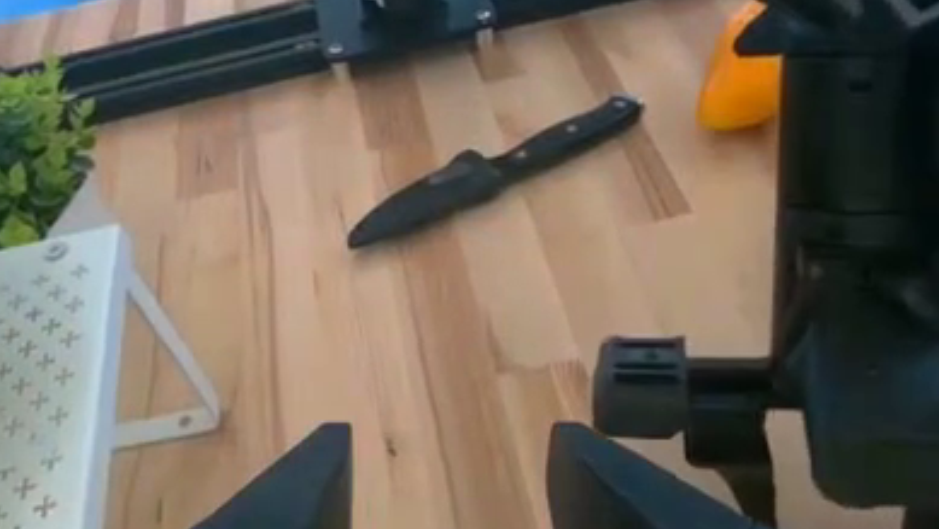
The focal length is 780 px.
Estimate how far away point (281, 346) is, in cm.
43.5
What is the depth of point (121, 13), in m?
0.694
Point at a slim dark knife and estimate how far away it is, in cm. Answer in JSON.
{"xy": [474, 179], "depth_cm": 46.5}
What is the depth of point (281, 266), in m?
0.472
